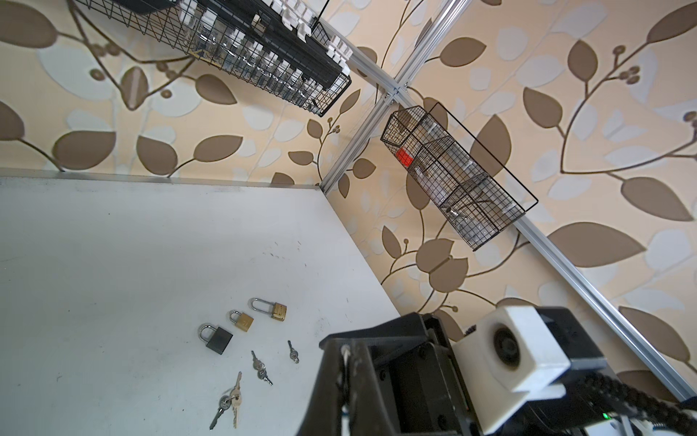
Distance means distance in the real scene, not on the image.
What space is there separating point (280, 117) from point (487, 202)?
567 mm

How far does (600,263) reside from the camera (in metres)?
0.52

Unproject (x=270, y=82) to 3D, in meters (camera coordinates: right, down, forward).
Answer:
(-0.116, -0.190, 0.365)

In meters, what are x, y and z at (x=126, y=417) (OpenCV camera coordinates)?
(-0.274, 0.230, 0.298)

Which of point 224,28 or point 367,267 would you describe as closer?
point 224,28

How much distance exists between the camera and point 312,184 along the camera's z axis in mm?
932

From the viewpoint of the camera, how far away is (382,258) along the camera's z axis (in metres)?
0.85

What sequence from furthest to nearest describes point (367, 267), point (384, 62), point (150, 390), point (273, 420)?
point (367, 267) > point (384, 62) > point (273, 420) > point (150, 390)

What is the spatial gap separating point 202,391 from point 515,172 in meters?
0.76

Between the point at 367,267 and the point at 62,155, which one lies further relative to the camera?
the point at 367,267

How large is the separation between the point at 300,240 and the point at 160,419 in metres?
0.42

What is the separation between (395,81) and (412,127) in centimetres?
14.9

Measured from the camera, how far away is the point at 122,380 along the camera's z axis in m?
0.32

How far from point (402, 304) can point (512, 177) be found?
480mm

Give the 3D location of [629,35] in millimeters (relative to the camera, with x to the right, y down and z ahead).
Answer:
(561, -340, 483)

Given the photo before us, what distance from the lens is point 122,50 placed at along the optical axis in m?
0.37

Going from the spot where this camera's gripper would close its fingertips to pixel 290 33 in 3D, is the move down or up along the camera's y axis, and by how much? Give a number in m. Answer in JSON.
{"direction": "up", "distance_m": 0.282}

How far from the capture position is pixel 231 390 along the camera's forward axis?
37.7 cm

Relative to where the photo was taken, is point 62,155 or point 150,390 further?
point 62,155

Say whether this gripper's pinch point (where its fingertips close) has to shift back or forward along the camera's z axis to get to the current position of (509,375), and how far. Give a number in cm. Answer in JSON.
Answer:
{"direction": "forward", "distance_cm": 3.2}

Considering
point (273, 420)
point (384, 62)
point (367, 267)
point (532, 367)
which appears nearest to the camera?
point (532, 367)

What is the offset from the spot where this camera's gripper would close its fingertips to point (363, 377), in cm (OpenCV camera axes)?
(0.5, -0.5, -2.0)

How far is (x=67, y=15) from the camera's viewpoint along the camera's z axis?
0.32m

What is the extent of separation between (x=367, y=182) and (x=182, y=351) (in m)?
0.68

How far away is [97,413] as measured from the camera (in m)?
0.29

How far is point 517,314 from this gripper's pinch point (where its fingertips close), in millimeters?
97

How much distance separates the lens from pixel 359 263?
2.544 ft
